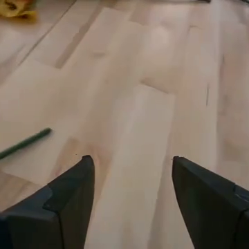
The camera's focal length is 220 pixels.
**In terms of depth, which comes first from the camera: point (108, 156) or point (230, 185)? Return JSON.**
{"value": "point (230, 185)"}

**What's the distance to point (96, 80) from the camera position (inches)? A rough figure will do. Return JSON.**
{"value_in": 10}

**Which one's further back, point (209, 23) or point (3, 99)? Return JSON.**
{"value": "point (209, 23)"}

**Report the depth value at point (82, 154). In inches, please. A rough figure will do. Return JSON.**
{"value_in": 8}

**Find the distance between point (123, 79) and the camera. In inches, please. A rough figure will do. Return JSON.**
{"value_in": 10}

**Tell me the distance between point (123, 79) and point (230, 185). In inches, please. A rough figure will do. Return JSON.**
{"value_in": 8}

